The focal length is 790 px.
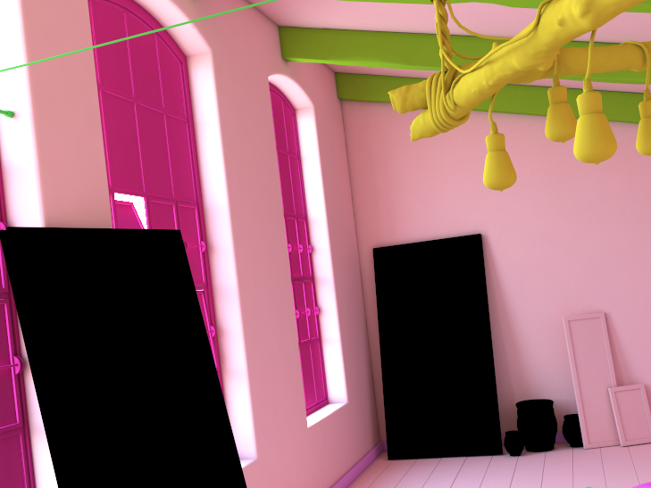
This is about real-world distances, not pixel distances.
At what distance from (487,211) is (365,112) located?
169 cm

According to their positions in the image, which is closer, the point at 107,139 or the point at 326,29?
the point at 107,139

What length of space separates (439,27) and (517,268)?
5.81 metres

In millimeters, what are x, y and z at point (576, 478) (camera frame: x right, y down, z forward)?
(2093, 1961, 6582)

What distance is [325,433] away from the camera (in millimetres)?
6771

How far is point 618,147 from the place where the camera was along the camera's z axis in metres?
7.89

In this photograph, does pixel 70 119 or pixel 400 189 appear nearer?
pixel 70 119

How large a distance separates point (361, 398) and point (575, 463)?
2.13 m

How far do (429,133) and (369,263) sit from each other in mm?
5880

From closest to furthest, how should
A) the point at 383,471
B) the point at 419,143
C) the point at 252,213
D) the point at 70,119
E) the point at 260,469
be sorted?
the point at 70,119
the point at 260,469
the point at 252,213
the point at 383,471
the point at 419,143

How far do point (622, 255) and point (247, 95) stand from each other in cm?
413

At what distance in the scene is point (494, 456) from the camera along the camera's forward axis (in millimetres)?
7703

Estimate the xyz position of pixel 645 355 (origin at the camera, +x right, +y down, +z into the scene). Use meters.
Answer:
(3.12, 1.09, 7.77)

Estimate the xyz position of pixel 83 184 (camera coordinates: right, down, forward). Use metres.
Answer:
(-1.16, -0.29, 3.78)

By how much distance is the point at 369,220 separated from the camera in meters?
8.61

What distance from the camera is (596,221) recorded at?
7930 mm

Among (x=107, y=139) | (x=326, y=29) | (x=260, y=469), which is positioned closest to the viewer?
(x=107, y=139)

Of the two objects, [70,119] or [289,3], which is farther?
[289,3]

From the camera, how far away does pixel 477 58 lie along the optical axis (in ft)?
8.71

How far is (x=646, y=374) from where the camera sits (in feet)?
25.4

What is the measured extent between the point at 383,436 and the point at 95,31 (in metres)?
5.53

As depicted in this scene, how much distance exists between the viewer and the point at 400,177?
28.0 feet

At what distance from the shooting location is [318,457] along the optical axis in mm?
6512
